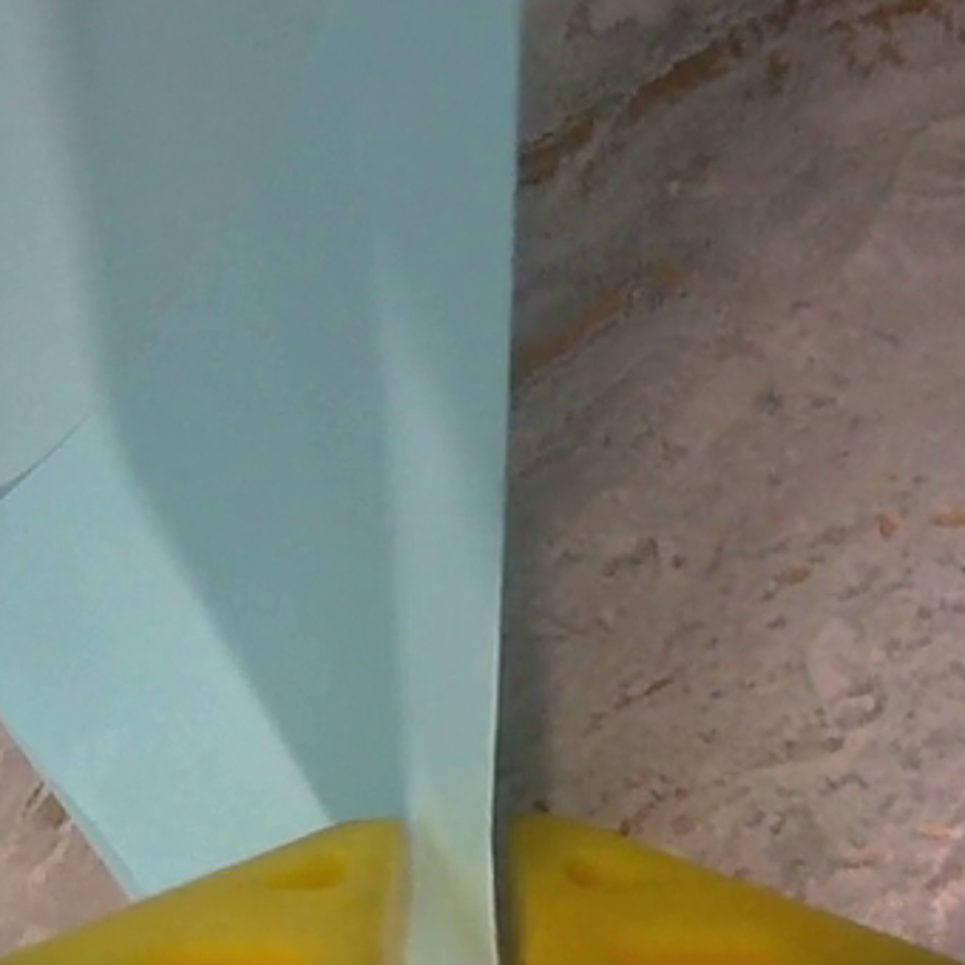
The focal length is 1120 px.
**Question:** To have my jaws aim straight at the sheet at (219, 288), which way in my camera view: up or down?
**Answer:** up

**Question:** find the forward offset of the sheet at (219, 288) from the fingertips along the gripper's axis
**Answer:** 36 millimetres

**Question:** How far should you strafe to line up with the sheet at (219, 288)?
**Answer:** 22 millimetres left

